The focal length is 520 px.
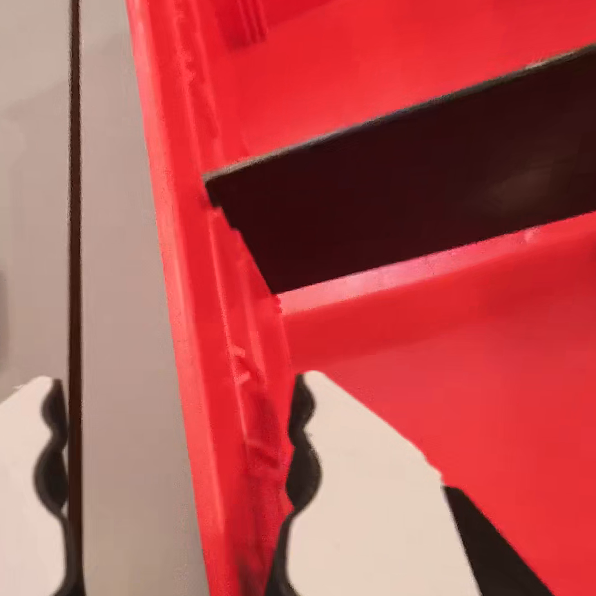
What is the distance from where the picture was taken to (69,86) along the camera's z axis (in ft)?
0.983

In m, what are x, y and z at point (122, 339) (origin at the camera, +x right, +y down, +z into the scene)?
(-0.079, 0.019, 0.223)

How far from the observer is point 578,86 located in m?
0.140

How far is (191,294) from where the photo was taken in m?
0.104

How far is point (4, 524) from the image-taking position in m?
0.067

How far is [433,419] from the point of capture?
0.188 m

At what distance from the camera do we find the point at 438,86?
242 millimetres

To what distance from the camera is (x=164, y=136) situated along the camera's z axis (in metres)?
0.121

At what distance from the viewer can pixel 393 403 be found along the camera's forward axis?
0.630 feet

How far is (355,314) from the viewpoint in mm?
207

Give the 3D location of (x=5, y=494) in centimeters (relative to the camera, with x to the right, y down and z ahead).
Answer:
(-4.8, 3.2, 7.3)
